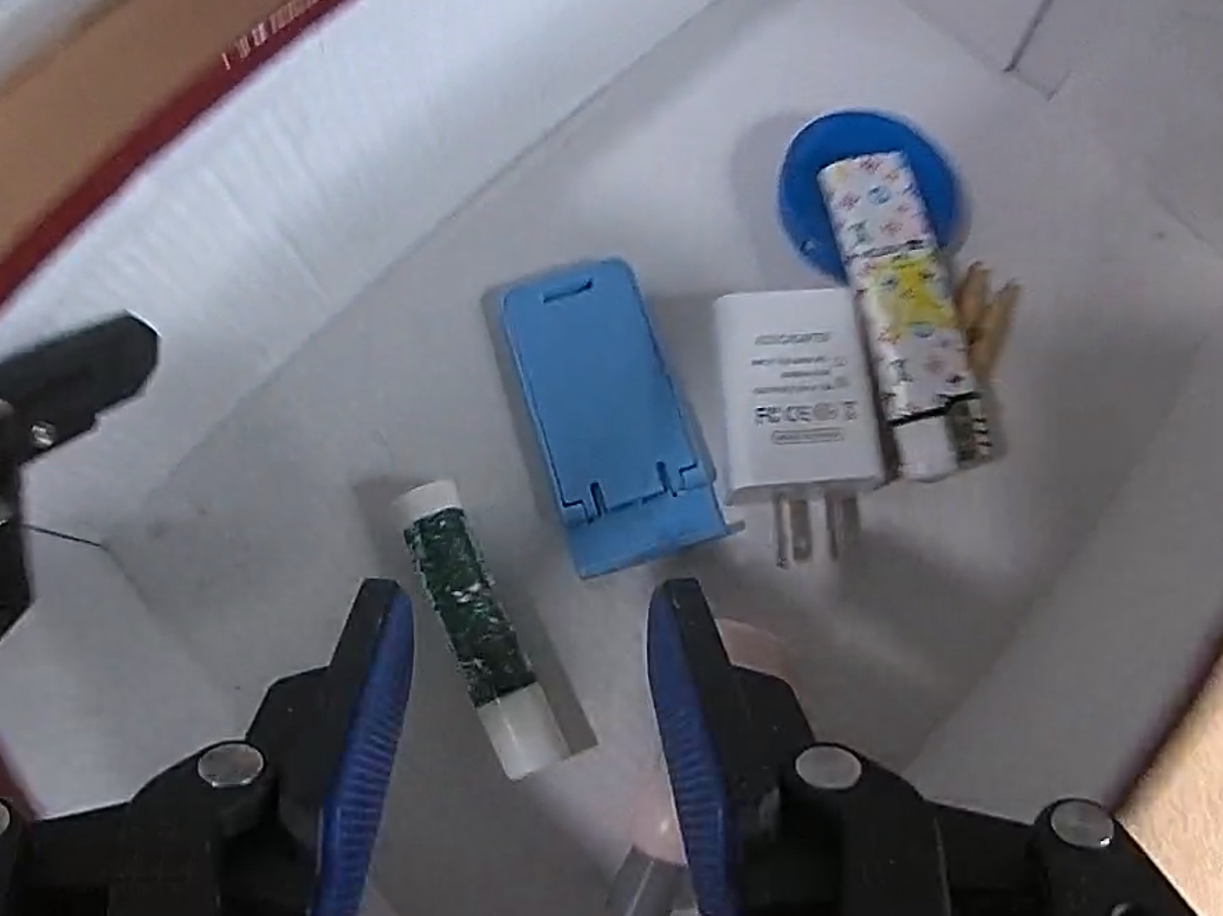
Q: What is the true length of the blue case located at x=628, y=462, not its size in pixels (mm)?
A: 77 mm
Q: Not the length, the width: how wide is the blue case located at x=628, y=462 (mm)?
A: 37 mm
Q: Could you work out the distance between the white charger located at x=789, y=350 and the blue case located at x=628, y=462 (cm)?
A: 4.7 cm
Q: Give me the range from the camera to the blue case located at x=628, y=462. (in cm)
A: 20.5 cm
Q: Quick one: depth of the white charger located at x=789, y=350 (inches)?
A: 7.5 in
